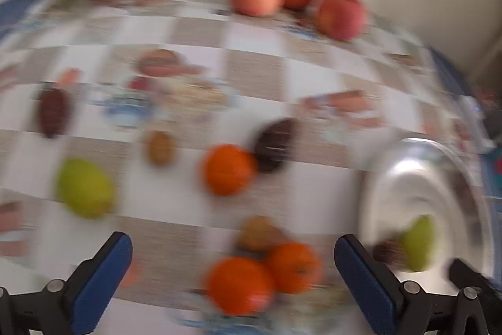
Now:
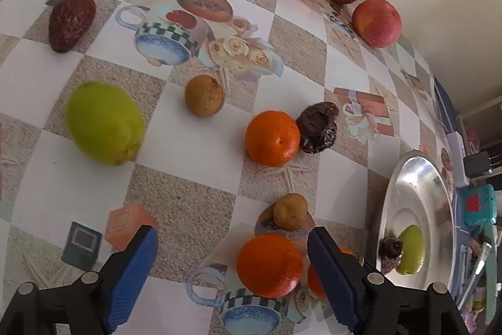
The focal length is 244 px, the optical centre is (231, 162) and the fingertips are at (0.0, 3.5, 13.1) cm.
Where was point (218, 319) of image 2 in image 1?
out of view
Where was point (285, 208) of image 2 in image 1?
[252, 231]
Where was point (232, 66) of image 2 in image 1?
[188, 113]
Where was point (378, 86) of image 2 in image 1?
[353, 80]
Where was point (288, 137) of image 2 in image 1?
[233, 166]
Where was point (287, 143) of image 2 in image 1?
[234, 172]
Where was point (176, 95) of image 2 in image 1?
[141, 152]
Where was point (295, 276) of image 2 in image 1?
[264, 293]
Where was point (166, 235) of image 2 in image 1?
[146, 268]
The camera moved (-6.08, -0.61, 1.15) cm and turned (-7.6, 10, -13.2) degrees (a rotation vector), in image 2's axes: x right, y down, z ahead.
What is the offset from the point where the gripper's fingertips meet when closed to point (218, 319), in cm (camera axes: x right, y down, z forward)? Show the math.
Same point in image 1: out of view, so can't triangulate
Depth by eye ≈ 13.0 cm
Right of the camera ≈ -0.8 cm
Down from the camera ≈ 9.9 cm
From the fingertips = (right, down, depth) − fingertips = (-0.8, 9.9, 13.0) − (0.0, 3.5, 13.1) = (-0.8, 6.4, -0.1) cm
Would the fingertips close on that exact spot? no
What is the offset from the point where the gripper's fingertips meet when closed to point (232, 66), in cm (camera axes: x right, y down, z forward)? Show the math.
Same point in image 1: (188, 113)
Lens distortion: small
Without the rotation = (188, 113) rotated by (7.6, -10, 13.2) degrees = (157, 61)
Disparity in x = 157 − 232 = -75 px
Pixels from centre = 157 − 231 = -74 px
Depth = (focal length × move right − pixels from centre × move ahead) / disparity = (244 × (-6.08) − (-74) × 1.15) / (-75) = (-1483.52 − (-85.1)) / (-75) = -1398.42 / (-75) = 18.6 cm
Right of the camera ≈ 0.1 cm
Down from the camera ≈ -7.7 cm
From the fingertips = (right, down, depth) − fingertips = (0.1, -7.7, 18.6) − (0.0, 3.5, 13.1) = (0.1, -11.2, 5.5) cm
Would the fingertips close on that exact spot? no
